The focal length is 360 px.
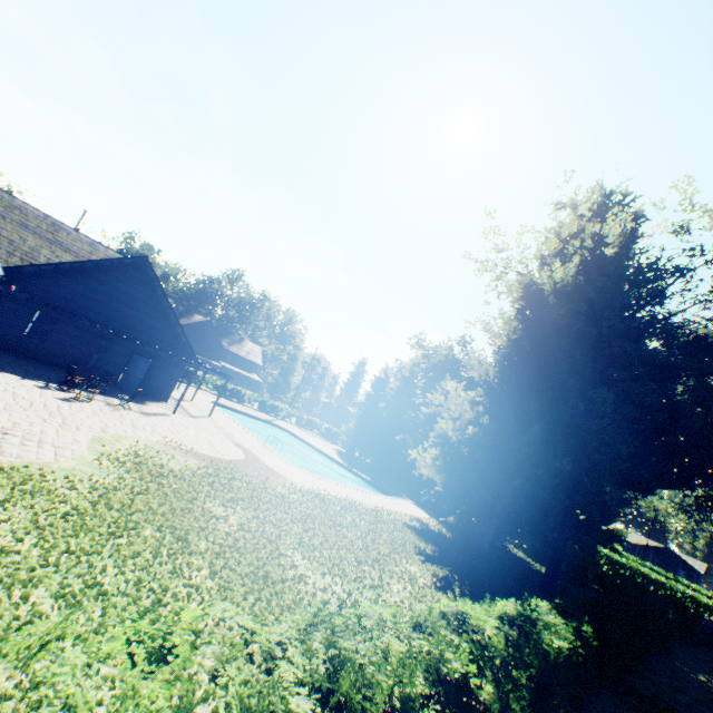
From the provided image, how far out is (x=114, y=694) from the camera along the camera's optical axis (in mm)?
4027

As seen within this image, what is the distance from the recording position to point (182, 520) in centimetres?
852

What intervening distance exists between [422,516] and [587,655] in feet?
51.5

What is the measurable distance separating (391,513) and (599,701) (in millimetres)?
11878

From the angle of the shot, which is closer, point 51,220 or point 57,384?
point 57,384

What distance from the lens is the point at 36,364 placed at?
59.2ft

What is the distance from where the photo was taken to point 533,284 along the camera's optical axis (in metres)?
20.2

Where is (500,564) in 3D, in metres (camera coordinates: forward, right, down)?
(19.55, 7.91, 11.39)

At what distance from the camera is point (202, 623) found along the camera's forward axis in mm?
5738

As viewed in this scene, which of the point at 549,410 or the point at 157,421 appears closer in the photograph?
the point at 157,421

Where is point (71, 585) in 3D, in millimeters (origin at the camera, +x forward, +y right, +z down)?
(5297, -4229, 3402)

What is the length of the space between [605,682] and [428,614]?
32.0 feet

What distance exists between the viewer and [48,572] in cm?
531

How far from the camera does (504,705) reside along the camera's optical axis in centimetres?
541

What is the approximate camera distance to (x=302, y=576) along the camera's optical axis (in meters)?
8.59

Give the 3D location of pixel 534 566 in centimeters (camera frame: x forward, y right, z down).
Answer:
(2347, 1170, 1382)

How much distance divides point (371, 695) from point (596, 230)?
1779cm

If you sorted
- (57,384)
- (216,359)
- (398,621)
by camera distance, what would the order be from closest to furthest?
1. (398,621)
2. (57,384)
3. (216,359)

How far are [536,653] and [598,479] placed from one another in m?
16.3

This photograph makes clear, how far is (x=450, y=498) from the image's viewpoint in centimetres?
2089

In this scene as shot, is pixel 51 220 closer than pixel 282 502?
No

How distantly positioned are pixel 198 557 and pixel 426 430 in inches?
1246

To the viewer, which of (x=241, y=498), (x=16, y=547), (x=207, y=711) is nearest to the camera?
(x=207, y=711)
